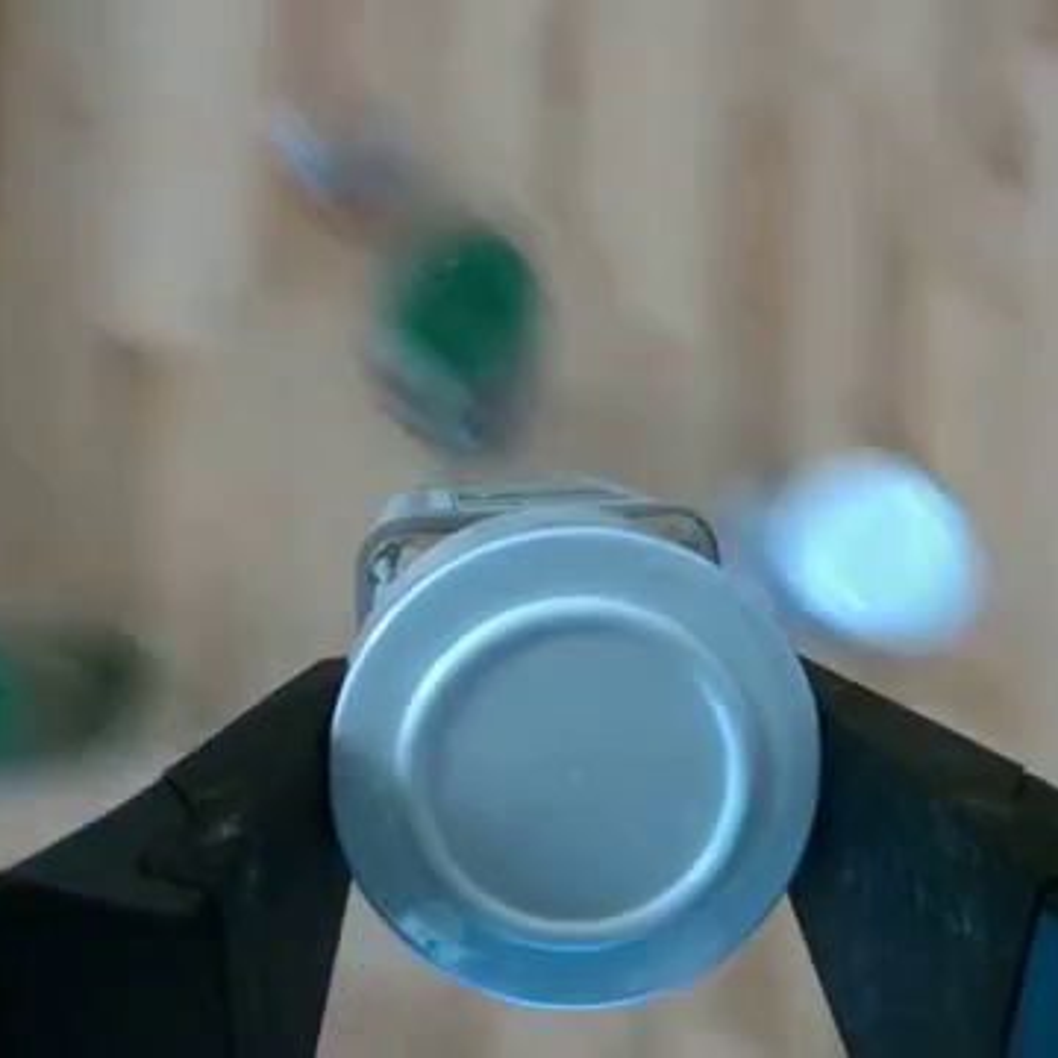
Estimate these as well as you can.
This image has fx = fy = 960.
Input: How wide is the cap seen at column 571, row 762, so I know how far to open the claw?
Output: 0.044 m
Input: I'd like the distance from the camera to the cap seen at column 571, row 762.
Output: 0.086 m
